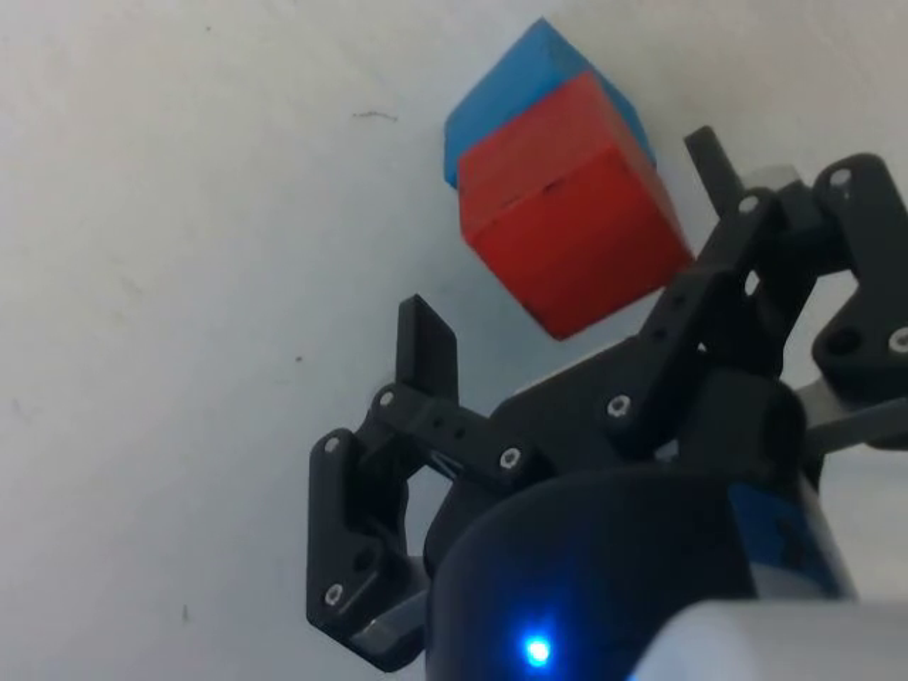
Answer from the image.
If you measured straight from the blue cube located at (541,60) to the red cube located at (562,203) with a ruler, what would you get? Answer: 6.6 cm
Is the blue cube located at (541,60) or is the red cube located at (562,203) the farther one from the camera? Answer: the blue cube
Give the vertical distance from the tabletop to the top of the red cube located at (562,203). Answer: 10.1 cm
